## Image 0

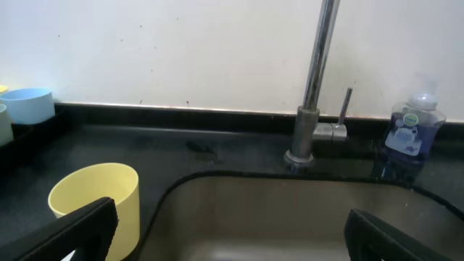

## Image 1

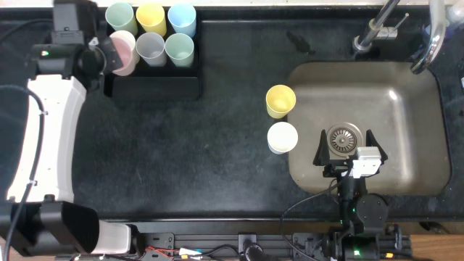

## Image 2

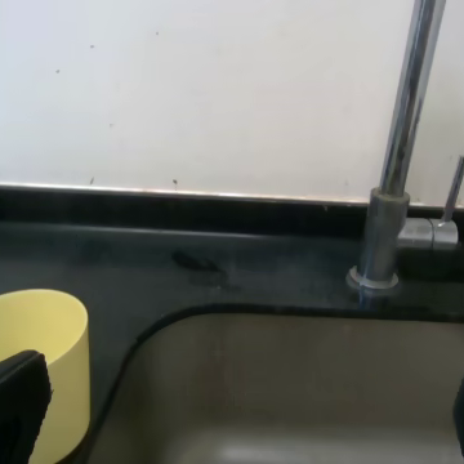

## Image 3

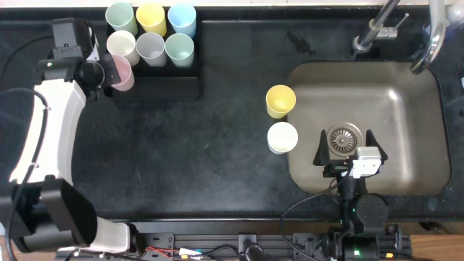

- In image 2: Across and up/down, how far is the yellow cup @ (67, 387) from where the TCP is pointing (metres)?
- To center the yellow cup @ (67, 387) on the tool axis, the gripper moves 0.100 m to the left and 0.100 m down.
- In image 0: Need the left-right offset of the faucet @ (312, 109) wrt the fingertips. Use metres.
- Relative to the jaws, the side-to-side position of the faucet @ (312, 109) is 0.129 m to the right.
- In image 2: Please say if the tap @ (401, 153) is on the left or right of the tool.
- Horizontally, the tap @ (401, 153) is offset from the gripper to the right.
